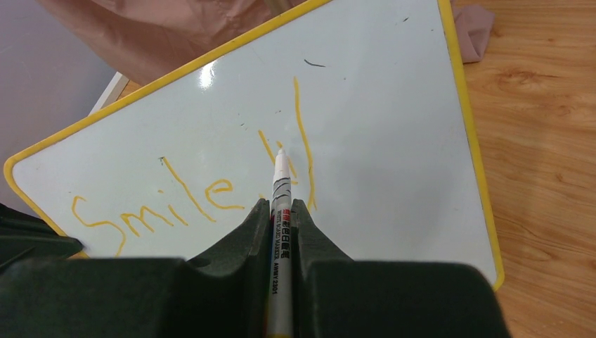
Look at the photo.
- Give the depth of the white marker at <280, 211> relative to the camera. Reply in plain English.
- Close to 12.4 centimetres.
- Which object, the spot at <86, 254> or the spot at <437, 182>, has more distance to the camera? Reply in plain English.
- Looks like the spot at <86, 254>.
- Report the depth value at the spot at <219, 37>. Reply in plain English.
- I'd estimate 36.3 centimetres.
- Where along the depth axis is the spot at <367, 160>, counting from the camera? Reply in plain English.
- It's 19.6 centimetres away.
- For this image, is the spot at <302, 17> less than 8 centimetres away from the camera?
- Nope.
